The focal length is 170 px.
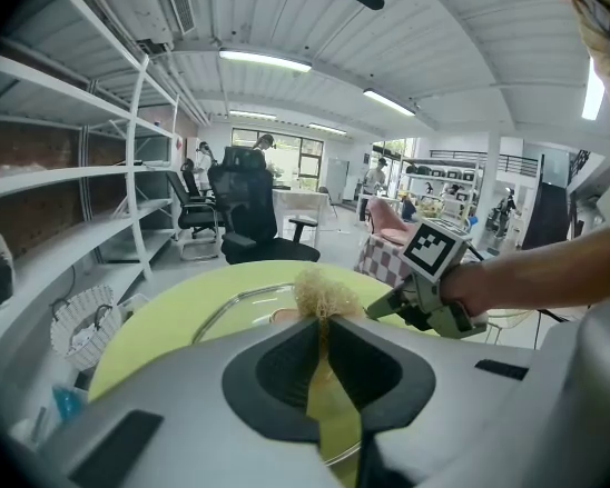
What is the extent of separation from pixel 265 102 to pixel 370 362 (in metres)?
4.994

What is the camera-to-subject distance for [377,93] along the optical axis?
2071mm

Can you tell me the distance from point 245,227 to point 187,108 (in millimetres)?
4430

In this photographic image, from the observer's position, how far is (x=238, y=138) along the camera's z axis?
4689 mm

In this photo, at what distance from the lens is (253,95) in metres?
3.211

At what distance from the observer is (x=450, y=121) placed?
2514 mm

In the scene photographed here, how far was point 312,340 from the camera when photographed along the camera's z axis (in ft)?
0.308

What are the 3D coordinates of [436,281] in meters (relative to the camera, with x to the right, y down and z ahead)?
(0.159, 0.049, 0.168)

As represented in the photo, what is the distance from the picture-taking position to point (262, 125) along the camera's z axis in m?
4.586

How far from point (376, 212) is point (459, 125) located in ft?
12.990

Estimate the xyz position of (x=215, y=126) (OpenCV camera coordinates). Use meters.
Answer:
(-2.921, -3.678, 4.334)

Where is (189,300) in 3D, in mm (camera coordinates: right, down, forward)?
(-225, 112, 291)

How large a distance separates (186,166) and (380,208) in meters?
2.547

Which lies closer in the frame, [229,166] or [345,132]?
[229,166]

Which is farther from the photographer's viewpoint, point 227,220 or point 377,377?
point 227,220

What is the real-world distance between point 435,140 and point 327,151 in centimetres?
338.8

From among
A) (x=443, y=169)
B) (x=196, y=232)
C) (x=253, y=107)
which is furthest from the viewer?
(x=253, y=107)

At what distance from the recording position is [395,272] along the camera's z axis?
2.738 feet

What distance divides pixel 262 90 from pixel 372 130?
3.405 metres

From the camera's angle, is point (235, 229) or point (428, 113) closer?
point (235, 229)

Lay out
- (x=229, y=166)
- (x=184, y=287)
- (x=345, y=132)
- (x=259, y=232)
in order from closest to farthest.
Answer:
1. (x=184, y=287)
2. (x=229, y=166)
3. (x=259, y=232)
4. (x=345, y=132)

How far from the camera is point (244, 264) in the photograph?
44.2 cm

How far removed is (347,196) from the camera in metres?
5.638
